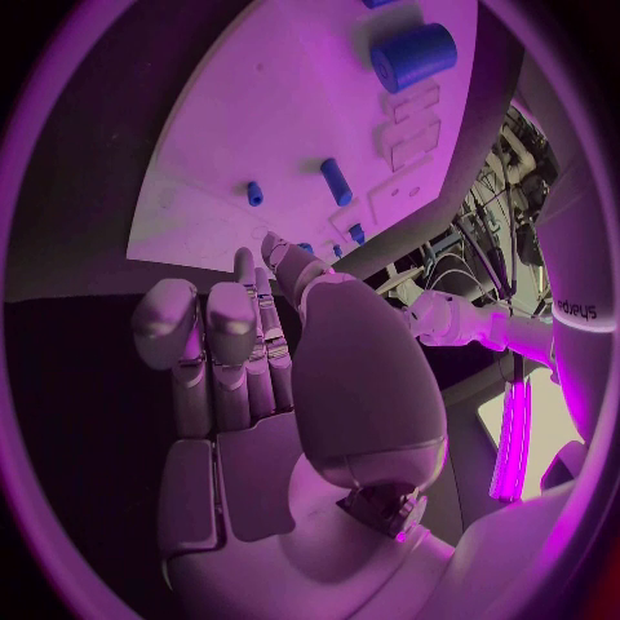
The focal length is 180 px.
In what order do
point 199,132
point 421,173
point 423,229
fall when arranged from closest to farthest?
point 199,132 < point 421,173 < point 423,229

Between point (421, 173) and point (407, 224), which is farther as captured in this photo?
point (407, 224)

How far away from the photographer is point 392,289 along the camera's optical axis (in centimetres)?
159.3

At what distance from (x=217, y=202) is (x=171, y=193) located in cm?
4.6

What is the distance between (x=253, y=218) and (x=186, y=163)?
0.312ft

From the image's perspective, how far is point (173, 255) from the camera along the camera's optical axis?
173 millimetres

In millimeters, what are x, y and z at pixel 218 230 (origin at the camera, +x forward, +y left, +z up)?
(178, 99, 73)

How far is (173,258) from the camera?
0.581 feet

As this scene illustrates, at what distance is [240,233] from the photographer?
19.9 centimetres

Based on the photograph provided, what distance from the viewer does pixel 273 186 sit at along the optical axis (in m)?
0.16

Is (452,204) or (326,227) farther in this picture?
(452,204)

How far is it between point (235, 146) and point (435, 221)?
0.59 metres

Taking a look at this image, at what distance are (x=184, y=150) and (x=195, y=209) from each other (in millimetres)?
56

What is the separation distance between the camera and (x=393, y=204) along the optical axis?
26.4 centimetres

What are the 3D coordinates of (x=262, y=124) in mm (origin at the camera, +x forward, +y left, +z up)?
(101, 32, 112)

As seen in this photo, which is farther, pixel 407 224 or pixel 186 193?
pixel 407 224

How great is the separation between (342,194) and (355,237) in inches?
6.67

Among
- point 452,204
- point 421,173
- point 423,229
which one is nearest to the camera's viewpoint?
point 421,173

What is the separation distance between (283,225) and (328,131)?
0.381 ft

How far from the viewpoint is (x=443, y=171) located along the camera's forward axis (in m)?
0.21

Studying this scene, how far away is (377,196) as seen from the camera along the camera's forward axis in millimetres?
231

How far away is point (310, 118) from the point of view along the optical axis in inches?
4.28

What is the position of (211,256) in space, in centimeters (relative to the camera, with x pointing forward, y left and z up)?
(21.0, 12.7, 5.7)
